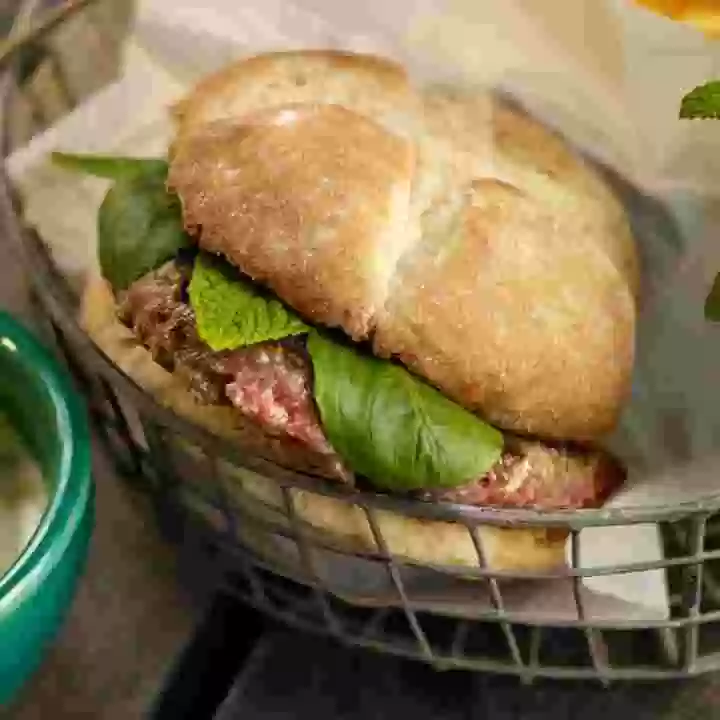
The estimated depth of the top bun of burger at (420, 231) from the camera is 0.397 m.
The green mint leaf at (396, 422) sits 0.381 m from the camera.
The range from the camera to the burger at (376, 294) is 0.388 m.
